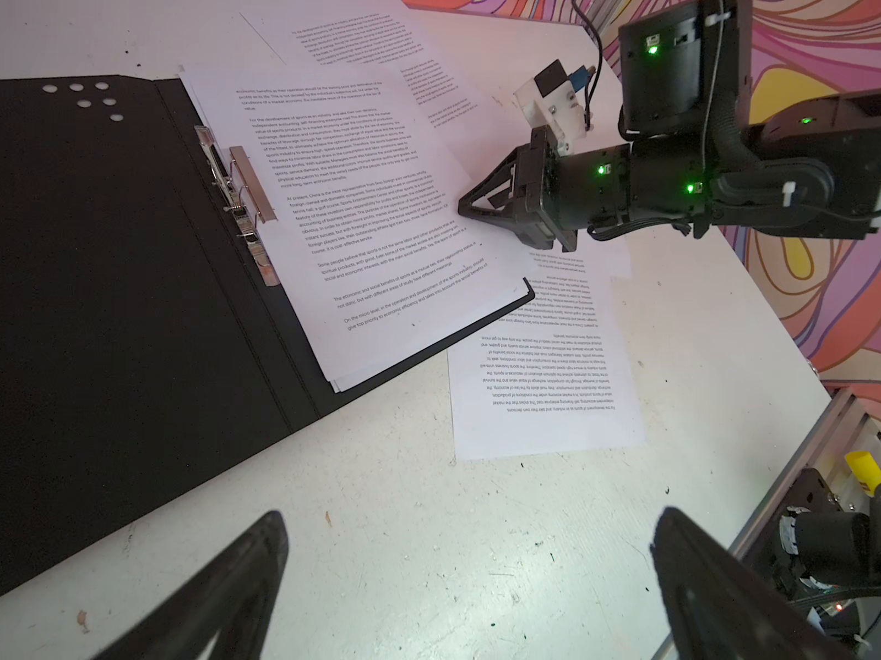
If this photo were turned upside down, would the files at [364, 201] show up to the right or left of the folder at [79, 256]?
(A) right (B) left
(B) left
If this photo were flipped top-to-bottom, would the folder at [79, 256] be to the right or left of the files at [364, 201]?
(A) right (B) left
(B) left
